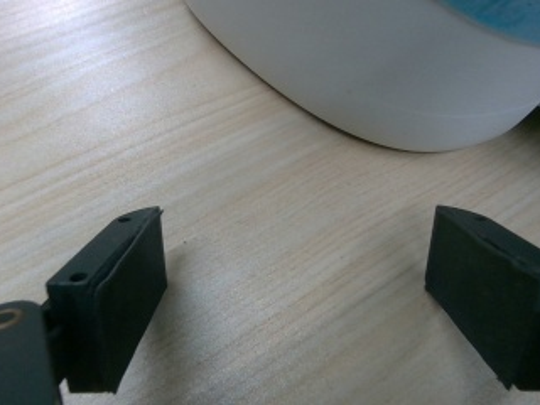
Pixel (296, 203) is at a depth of 11.7 centimetres.
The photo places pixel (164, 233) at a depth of 10.9 centimetres.
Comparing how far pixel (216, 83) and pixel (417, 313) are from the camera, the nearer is pixel (417, 313).
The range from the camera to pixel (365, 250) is 11.0 centimetres.
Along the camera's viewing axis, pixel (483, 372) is 8.8 centimetres out.
